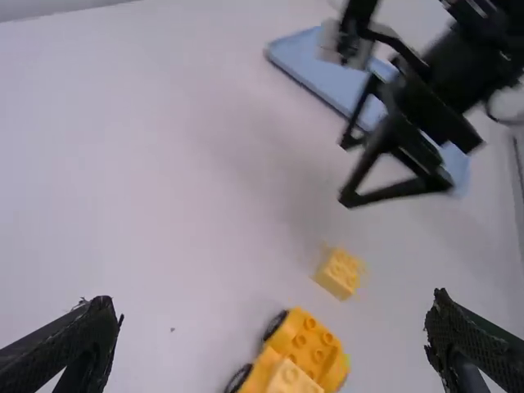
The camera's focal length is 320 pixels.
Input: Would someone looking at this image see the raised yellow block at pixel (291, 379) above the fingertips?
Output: no
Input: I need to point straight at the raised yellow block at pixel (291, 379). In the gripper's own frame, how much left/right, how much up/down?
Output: 1.3 centimetres right; 11.1 centimetres down
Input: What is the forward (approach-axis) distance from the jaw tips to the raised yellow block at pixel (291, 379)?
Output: 5.5 centimetres
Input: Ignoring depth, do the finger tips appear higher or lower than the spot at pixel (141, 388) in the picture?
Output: higher
